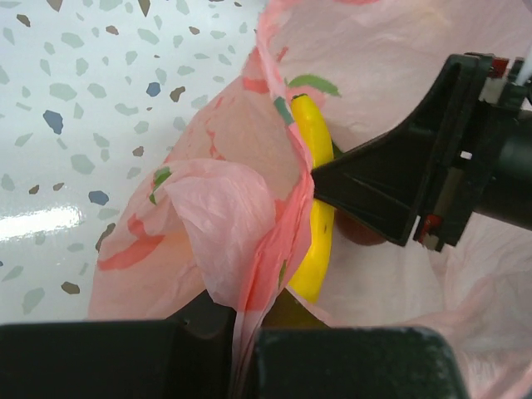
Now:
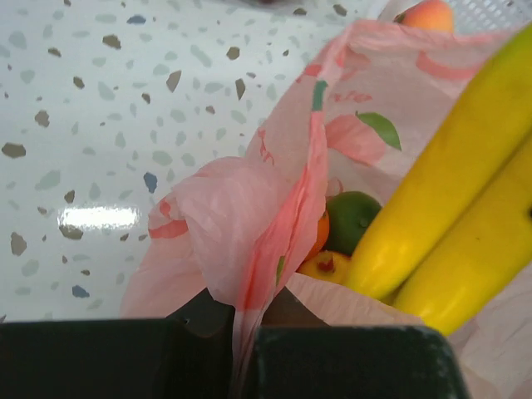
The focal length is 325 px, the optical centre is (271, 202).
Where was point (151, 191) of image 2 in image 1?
[58, 132]
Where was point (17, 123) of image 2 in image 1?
out of view
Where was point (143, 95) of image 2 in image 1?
[17, 16]
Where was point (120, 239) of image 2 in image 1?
[30, 193]
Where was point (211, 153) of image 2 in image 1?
[124, 80]
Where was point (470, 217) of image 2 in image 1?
moved
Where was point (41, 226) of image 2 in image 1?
out of view
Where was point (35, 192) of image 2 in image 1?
out of view
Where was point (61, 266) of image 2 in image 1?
out of view
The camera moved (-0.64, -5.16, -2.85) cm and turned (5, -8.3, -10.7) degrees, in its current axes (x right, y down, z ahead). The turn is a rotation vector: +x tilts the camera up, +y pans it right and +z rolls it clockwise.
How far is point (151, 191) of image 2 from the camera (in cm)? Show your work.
In image 1: (58, 132)
Lens distortion: small
Corrected for the turn = (58, 132) rotated by (-5, 8.3, 10.7) degrees = (135, 135)
Parallax in y = 135 - 191 = -56 px
Pixels from centre = 135 - 202 = -67 px
Depth = (focal length × move down - pixels from centre × move ahead) / parallax = (325 × (-5.16) - (-67) × (-2.85)) / (-56) = (-1677 - 190.95) / (-56) = -1867.95 / (-56) = 33.4 cm
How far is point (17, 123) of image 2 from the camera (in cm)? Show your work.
In image 1: out of view, so can't triangulate
Estimated depth ≈ 30.1 cm
